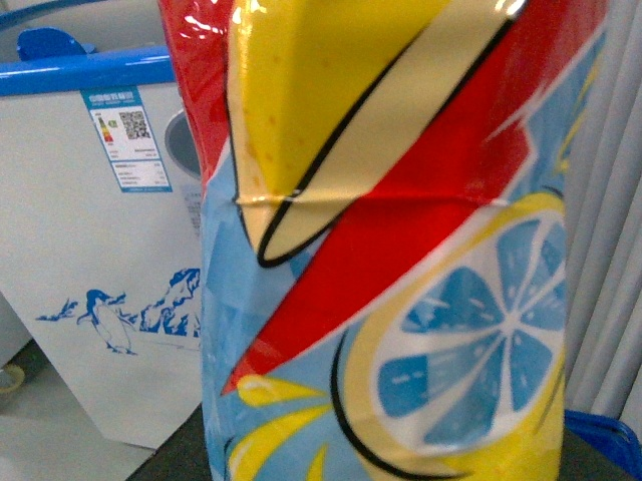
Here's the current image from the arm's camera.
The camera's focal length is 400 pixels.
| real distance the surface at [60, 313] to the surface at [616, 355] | 804mm. |
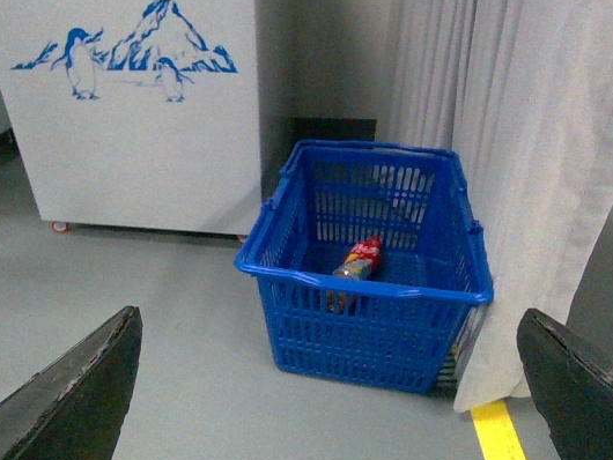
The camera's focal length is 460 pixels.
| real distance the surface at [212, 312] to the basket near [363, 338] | 304mm. |
